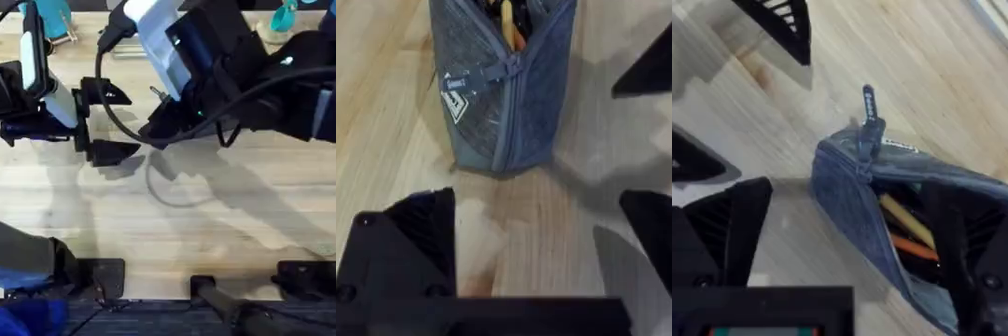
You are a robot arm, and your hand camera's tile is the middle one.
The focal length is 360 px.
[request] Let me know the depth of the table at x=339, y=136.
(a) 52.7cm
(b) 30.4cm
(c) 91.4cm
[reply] b
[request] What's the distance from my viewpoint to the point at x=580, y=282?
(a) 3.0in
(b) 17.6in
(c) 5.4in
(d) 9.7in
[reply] d
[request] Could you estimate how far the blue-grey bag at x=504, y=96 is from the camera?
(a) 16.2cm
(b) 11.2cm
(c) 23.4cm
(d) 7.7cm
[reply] c
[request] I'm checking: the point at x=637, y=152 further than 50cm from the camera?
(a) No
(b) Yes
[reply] a
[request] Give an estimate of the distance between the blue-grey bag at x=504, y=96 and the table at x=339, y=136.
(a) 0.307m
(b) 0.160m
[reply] b
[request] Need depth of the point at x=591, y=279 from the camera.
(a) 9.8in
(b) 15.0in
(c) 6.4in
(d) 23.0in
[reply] a
